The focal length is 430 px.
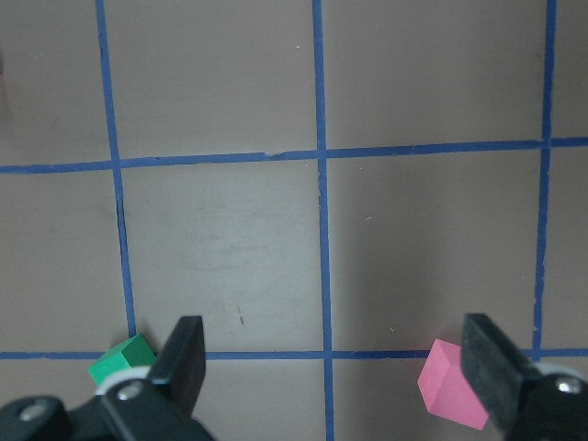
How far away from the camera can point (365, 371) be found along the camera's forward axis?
51.2cm

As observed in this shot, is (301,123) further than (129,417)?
Yes

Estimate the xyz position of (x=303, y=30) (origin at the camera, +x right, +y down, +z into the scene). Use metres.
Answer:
(0.002, -0.201, 0.457)

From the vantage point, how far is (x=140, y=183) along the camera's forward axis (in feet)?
1.631

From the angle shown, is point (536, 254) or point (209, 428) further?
point (209, 428)

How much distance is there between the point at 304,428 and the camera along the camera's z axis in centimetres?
53.0

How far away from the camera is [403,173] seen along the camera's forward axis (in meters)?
0.472

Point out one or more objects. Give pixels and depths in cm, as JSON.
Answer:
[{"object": "pink cube", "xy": [449, 382], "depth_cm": 44.3}, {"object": "green cube", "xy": [125, 360], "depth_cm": 48.7}]

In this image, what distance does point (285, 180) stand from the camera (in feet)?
1.588

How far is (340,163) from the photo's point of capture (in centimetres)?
47.6

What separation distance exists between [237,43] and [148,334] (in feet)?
1.175

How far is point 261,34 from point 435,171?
0.240 metres

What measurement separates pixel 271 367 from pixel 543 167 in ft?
1.255

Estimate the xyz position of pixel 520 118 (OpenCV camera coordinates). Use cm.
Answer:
(23.2, -10.6, 45.4)

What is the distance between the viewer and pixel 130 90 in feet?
1.578

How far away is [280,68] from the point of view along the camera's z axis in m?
0.465

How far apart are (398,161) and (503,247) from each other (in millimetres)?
152
